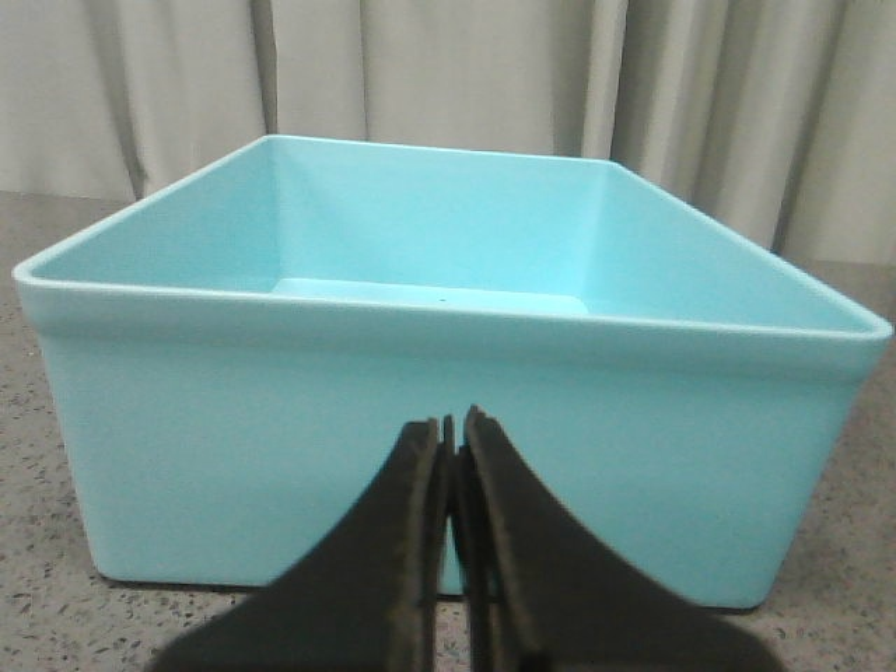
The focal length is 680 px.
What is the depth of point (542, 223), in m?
0.48
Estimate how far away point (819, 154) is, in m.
0.67
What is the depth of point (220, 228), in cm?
35.4
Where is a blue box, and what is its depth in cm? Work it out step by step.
Location: (247, 329)
Edge pixels: (43, 351), (858, 387)
Size in the image = √((858 - 43)² + (387 - 351)²) = 816 px
Physical size ≈ 22.1 cm
Distance from the camera = focal length · physical size / size in the image = 680 · 22.1 / 816 = 18.4 cm
